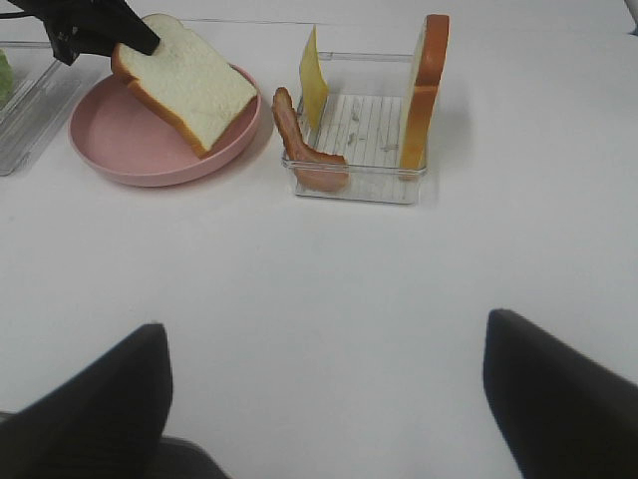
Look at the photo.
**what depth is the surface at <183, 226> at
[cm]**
Measured from the camera, the surface at <183, 226> is 47.4 centimeters away.

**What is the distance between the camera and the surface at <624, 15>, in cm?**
The surface at <624, 15> appears at a camera distance of 67.7 centimeters.

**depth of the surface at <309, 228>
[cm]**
The scene depth at the surface at <309, 228> is 46.4 centimeters.

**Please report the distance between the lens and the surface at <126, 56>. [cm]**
The image puts the surface at <126, 56> at a depth of 47.2 centimeters.

